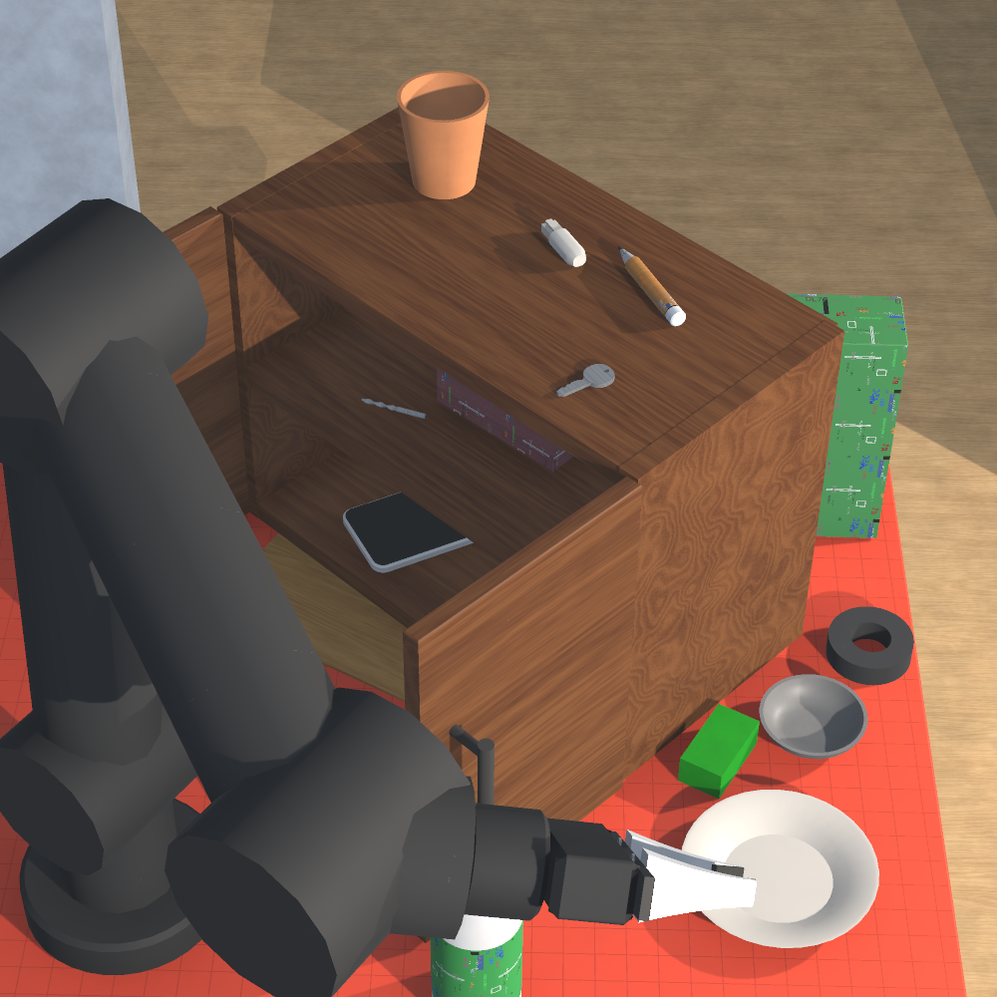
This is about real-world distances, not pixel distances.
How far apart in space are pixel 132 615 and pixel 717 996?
23.72 inches

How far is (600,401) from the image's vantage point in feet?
5.221

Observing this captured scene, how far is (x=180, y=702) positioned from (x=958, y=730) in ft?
6.006

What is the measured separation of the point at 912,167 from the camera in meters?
3.712

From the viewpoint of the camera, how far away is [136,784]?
1.521 metres

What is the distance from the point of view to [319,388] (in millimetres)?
1825

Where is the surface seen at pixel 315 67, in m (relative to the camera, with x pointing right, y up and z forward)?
(-0.307, 0.723, 3.911)

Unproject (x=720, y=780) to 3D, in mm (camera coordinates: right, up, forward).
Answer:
(164, -208, 1727)

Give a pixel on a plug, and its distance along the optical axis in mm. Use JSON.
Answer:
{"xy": [563, 243], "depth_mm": 1698}

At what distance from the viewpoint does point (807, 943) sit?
162.6 centimetres

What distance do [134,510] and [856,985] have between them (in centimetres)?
68.7

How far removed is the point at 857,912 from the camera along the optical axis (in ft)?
5.403

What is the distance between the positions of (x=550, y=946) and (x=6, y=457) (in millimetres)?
578

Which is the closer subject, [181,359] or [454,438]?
[181,359]

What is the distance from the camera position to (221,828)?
44.19 inches

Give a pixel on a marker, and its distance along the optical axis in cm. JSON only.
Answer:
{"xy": [653, 288], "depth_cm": 166.3}

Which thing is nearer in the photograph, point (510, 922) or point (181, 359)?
point (181, 359)

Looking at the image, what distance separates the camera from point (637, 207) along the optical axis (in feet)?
11.907

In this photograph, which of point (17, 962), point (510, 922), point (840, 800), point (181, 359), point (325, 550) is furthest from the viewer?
point (325, 550)
